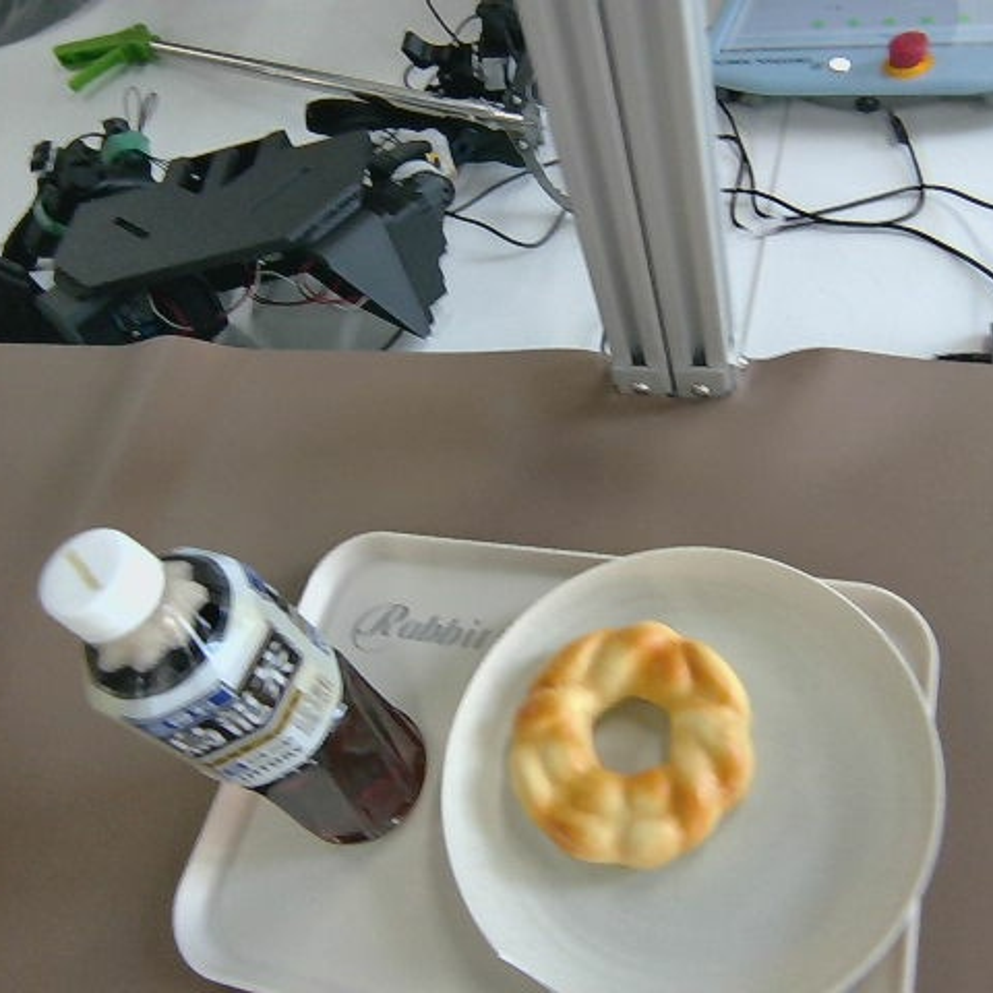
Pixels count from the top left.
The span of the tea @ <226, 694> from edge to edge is 6.1 centimetres.
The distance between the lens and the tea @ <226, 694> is 30.1 centimetres.
